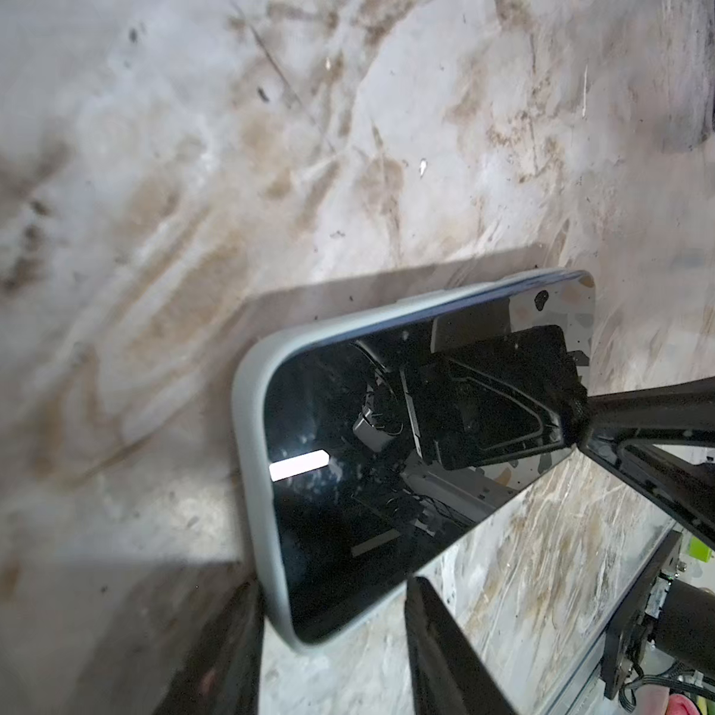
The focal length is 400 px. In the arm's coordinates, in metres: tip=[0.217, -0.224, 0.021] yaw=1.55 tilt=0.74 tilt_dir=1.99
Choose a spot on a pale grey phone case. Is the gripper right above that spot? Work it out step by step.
Pale grey phone case: at (249, 434)
Going straight down, the gripper lands at: (323, 603)
Offset right in the picture ≈ -0.016 m
Offset up in the picture ≈ 0.042 m
Picture right, in the arm's axes = (cos(yaw), sin(yaw)) = (cos(1.55), sin(1.55)) = (0.021, 1.000)
Picture up, in the arm's axes = (-sin(yaw), cos(yaw)) = (-1.000, 0.021)
Move = offset right · picture right + offset up · picture up = -0.016 · (0.021, 1.000) + 0.042 · (-1.000, 0.021) = (-0.042, -0.015) m
Goal = tip + move = (0.217, -0.224) + (-0.042, -0.015) = (0.175, -0.239) m
Distance to move = √((-0.042)² + (-0.015)²) = 0.045 m
Lined up (within 0.02 m)? 0.045 ≥ 0.02, so no
